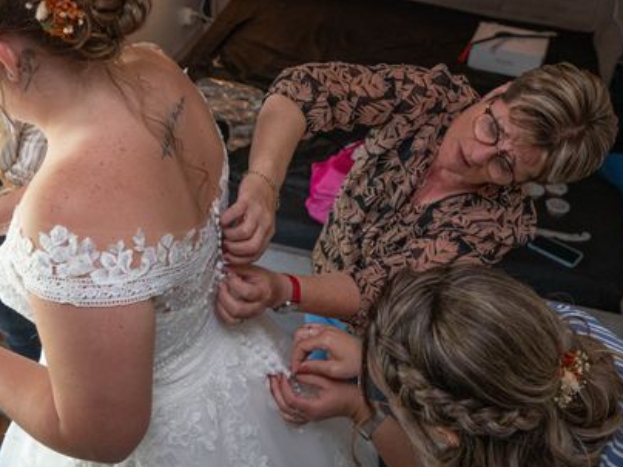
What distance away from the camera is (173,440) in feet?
3.87

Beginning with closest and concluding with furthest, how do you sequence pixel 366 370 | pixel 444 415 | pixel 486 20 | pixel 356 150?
pixel 444 415 → pixel 366 370 → pixel 356 150 → pixel 486 20

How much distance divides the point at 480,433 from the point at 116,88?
2.36ft

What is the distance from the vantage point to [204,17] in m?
4.13

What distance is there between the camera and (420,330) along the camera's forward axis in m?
0.97

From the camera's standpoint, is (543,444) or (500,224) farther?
(500,224)

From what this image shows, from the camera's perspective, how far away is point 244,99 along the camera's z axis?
2.60 metres

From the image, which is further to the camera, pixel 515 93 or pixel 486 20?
pixel 486 20

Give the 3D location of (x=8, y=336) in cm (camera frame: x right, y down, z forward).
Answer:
(-90, 31, 196)

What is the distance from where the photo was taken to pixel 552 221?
90.2 inches

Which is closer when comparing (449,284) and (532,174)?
(449,284)

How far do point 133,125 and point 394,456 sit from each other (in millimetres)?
788

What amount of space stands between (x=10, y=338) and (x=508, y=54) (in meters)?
2.40

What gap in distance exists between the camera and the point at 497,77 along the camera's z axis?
3.06m

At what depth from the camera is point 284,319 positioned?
1.88m

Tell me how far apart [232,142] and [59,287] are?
5.21ft

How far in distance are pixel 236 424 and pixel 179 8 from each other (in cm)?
328

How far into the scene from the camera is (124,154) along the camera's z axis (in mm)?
893

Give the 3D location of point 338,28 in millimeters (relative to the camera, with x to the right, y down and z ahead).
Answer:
(136, -1043, 3359)

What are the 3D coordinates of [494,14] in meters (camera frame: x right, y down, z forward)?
(1.01, -1.22, 3.71)

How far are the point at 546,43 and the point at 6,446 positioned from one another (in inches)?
113

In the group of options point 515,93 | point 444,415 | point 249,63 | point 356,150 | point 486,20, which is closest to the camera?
point 444,415

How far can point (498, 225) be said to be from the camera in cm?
147
